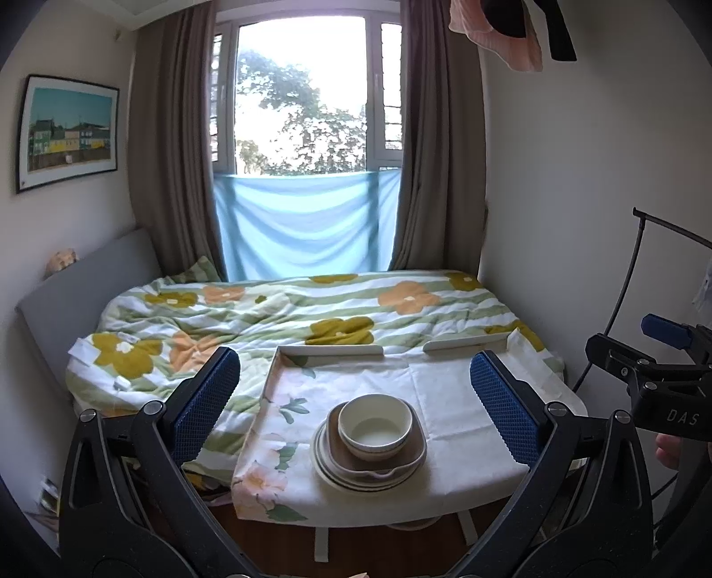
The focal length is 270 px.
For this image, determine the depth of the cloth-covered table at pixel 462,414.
18.8 inches

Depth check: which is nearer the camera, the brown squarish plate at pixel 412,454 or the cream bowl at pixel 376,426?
the brown squarish plate

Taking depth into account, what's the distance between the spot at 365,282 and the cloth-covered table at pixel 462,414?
39.4 inches

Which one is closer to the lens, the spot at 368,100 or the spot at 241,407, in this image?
the spot at 241,407

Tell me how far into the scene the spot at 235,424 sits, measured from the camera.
22.6 inches

